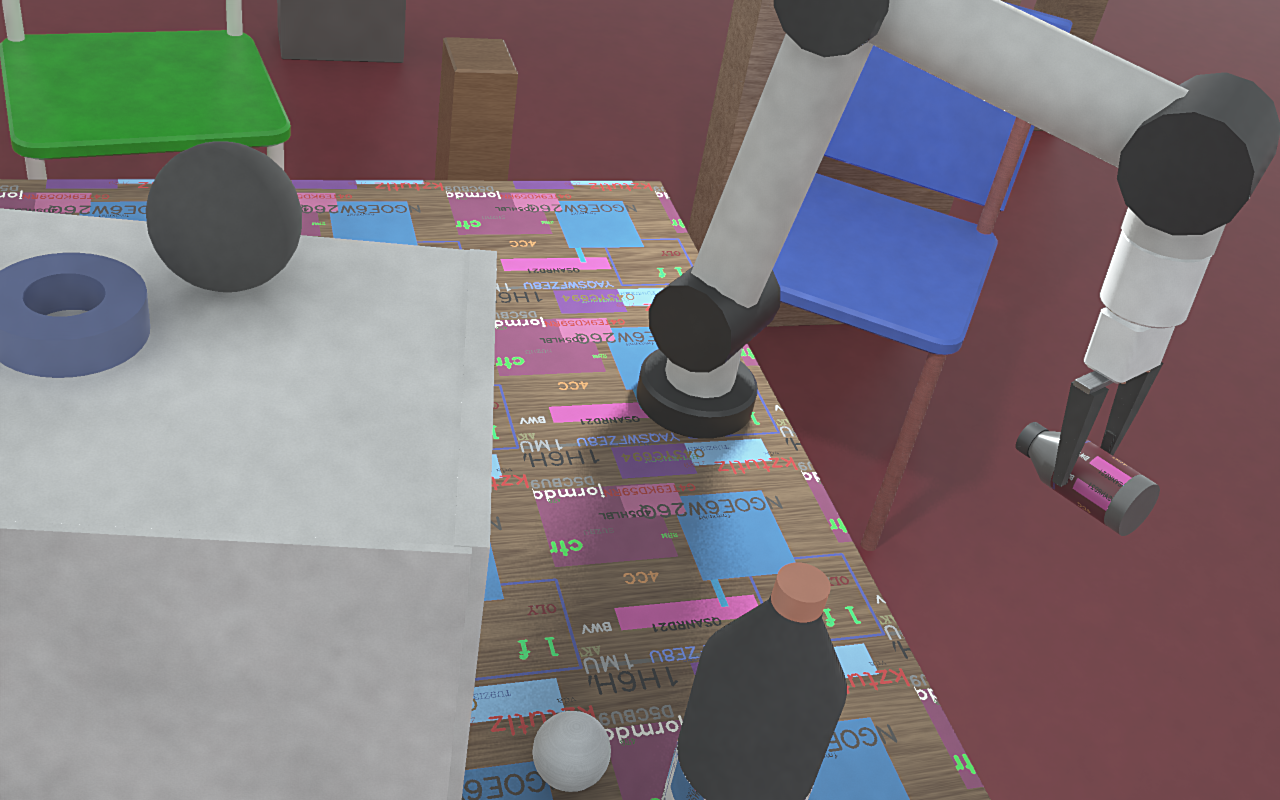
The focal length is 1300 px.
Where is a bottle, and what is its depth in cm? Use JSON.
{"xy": [762, 700], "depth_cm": 72.5}
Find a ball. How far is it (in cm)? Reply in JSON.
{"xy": [224, 216], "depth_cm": 55.1}
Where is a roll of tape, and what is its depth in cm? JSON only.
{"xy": [75, 335], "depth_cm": 52.5}
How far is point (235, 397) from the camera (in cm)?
53.9
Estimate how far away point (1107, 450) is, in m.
1.134
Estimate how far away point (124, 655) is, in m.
0.511
